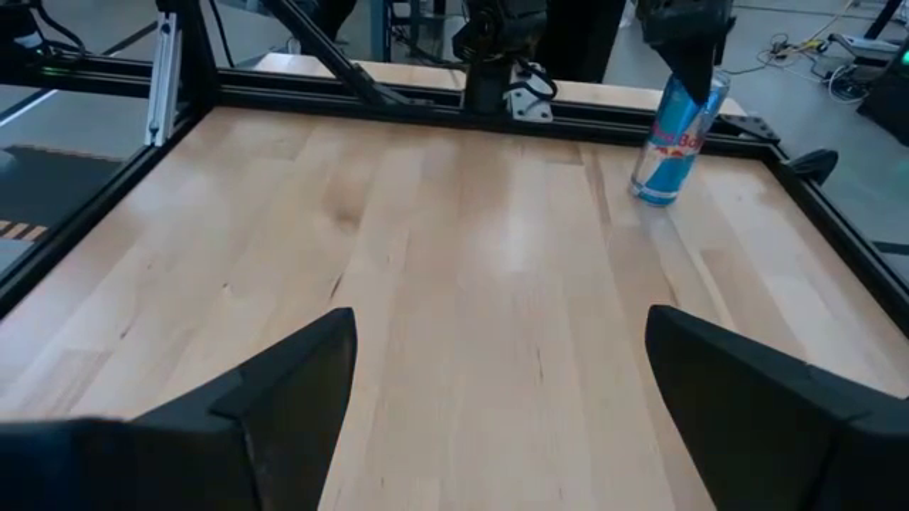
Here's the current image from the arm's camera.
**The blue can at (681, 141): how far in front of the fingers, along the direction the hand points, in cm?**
36.0 cm

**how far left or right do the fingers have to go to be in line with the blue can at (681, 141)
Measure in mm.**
right: 208 mm

